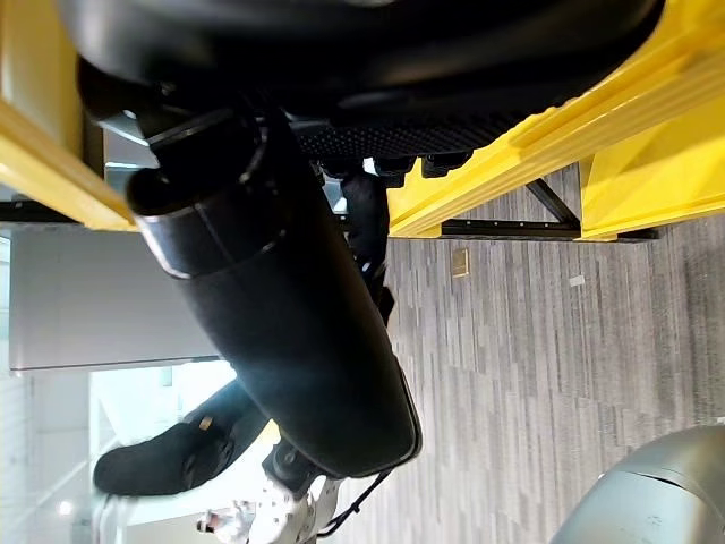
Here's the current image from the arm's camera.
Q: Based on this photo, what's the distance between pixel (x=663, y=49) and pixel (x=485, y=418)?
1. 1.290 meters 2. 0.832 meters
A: 1.
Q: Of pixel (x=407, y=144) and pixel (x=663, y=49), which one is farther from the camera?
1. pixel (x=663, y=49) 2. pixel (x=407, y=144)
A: 1.
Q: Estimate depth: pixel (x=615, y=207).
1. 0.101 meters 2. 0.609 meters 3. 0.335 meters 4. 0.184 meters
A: 2.
